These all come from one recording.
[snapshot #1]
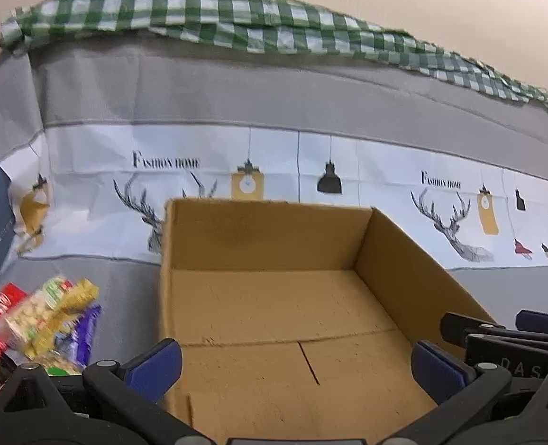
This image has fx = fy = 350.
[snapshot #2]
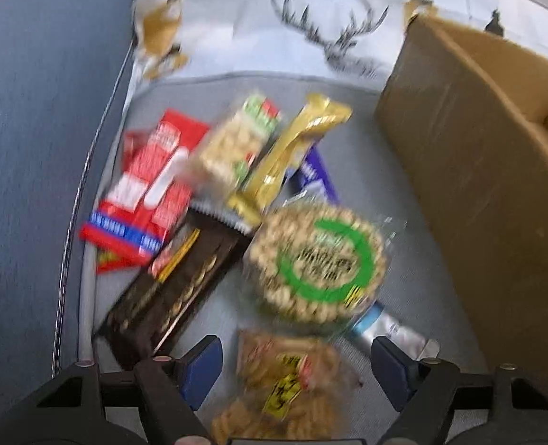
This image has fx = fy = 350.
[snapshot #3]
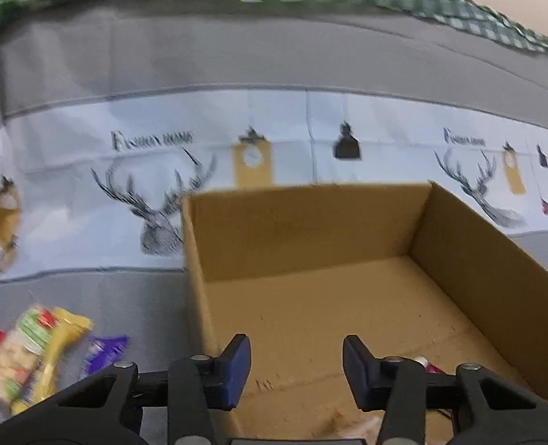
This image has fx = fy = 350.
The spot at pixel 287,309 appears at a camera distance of 32.7 cm.
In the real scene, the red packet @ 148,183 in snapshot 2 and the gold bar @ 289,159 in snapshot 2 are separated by 10.6 cm, point to point.
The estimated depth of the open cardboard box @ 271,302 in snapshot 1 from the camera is 41.4 cm.
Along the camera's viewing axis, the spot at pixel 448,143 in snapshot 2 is 24.3 cm out.
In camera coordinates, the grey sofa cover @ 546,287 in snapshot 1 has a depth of 61.3 cm.
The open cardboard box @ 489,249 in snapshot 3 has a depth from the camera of 29.9 cm.
